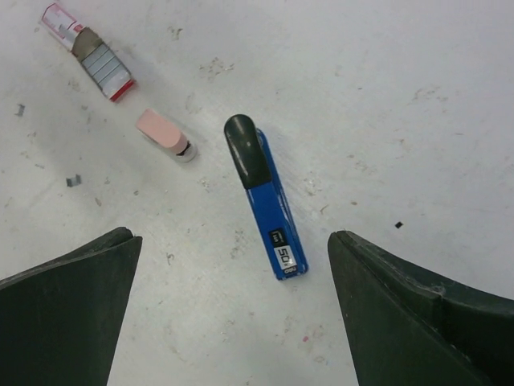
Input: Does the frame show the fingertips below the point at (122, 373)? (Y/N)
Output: N
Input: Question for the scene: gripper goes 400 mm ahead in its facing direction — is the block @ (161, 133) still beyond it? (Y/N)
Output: N
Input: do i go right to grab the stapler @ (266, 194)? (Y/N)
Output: Y
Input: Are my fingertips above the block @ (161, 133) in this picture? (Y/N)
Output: N
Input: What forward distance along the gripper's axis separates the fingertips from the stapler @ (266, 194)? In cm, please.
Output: 10.6
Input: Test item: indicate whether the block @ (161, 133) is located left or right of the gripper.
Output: left
